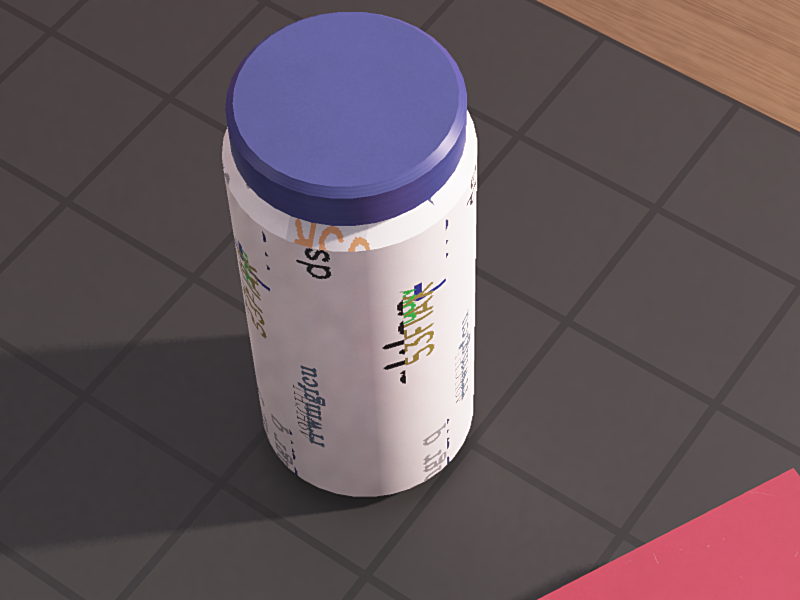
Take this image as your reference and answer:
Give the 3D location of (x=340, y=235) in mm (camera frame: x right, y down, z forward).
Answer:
(-14, -16, 479)

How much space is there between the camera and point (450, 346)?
1.762 ft

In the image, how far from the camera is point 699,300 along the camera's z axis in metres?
0.626

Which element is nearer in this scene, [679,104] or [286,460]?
[286,460]

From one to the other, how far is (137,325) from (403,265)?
16.1 centimetres

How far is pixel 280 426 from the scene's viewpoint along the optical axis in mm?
570

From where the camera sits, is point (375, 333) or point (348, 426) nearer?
point (375, 333)

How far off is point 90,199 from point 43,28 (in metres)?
0.079

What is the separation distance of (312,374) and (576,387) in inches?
4.35

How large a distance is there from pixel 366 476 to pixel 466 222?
0.103 m

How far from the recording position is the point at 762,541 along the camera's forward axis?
0.532 metres

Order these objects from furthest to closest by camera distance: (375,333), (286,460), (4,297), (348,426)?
(4,297) → (286,460) → (348,426) → (375,333)

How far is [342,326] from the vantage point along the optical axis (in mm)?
507

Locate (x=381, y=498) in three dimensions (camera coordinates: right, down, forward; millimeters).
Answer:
(-5, 59, 589)

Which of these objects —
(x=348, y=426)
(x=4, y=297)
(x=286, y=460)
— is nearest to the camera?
(x=348, y=426)

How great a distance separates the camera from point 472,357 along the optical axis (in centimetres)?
56.8

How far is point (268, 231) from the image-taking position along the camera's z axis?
484 mm

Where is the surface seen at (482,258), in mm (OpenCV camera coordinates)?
(27, -13, 637)

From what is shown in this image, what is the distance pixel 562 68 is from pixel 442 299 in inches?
7.50

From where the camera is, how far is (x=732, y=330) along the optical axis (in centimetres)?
61.9

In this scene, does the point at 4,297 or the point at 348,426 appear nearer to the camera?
the point at 348,426

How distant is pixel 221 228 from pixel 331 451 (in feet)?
0.372

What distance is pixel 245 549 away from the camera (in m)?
0.581
